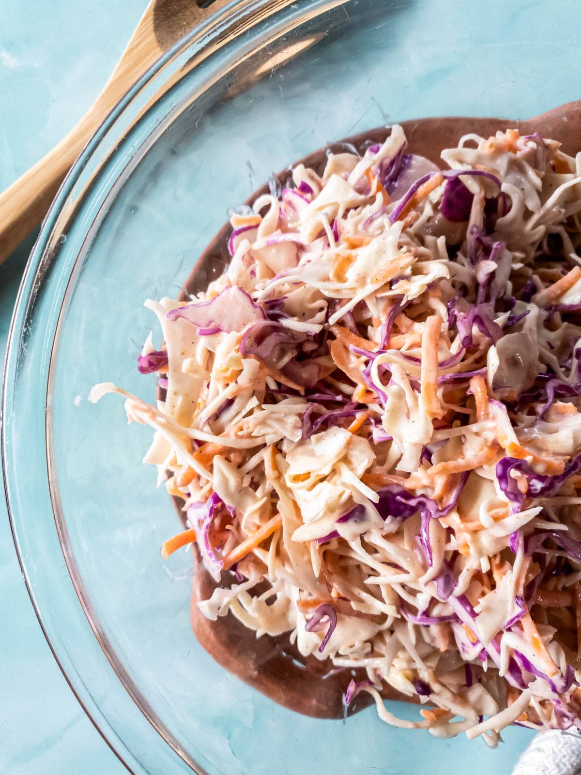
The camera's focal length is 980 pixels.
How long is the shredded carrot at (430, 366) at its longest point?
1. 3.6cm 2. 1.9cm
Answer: 1. 3.6cm
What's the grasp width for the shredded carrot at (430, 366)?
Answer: 0.5cm
